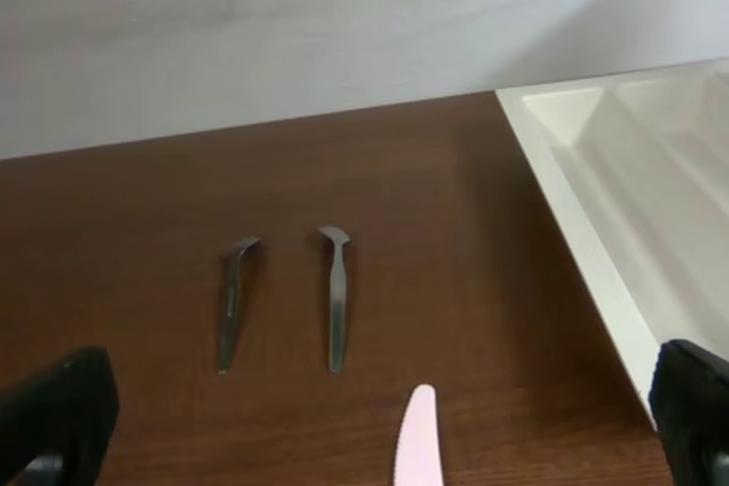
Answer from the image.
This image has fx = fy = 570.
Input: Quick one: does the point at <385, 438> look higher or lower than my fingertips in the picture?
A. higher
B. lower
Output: B.
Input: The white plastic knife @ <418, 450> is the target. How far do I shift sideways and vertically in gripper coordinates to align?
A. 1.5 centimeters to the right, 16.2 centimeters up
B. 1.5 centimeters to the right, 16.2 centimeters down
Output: B.
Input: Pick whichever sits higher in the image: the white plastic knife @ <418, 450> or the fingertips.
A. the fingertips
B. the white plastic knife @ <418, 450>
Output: A.
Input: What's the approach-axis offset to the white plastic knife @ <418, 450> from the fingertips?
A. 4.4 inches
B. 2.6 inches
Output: A.
